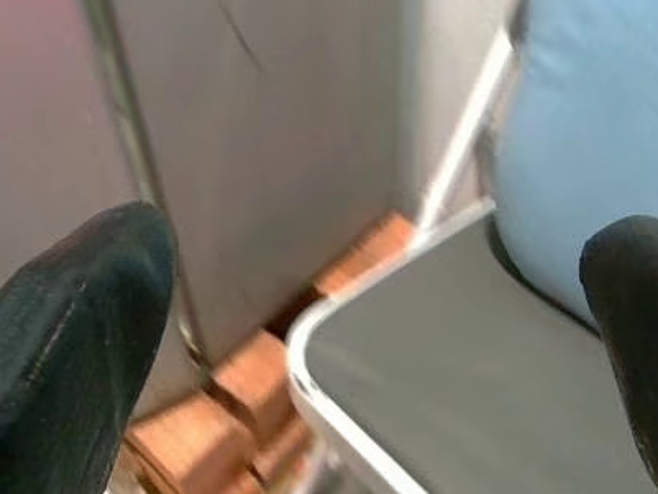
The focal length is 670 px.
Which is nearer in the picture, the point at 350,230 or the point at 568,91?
the point at 568,91

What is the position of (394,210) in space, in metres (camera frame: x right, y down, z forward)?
(0.102, -0.057, 1.037)

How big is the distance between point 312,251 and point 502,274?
1.194 ft

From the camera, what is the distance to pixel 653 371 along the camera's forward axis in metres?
0.09

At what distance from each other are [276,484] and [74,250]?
921 mm

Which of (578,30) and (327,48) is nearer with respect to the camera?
(578,30)

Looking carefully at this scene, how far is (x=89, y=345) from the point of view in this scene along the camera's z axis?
2.83 inches

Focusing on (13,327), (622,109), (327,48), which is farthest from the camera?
(327,48)

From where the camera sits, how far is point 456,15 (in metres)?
0.80

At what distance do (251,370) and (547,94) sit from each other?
19.72 inches

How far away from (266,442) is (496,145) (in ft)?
1.75

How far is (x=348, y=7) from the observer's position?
0.80 m

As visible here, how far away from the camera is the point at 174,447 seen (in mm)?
778

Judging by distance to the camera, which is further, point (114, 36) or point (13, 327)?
point (114, 36)

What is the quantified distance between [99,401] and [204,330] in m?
0.75

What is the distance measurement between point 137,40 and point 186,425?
45.3 cm

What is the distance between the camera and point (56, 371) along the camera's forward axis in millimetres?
65

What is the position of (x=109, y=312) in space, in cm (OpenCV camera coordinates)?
(-2.5, 0.7, 7.7)

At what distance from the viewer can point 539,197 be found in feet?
1.78

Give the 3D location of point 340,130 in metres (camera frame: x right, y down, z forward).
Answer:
(0.015, -0.155, 0.874)

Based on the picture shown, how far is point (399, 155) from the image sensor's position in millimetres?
957

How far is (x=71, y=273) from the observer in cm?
7.4

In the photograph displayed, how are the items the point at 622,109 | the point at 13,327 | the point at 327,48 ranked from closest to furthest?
the point at 13,327, the point at 622,109, the point at 327,48
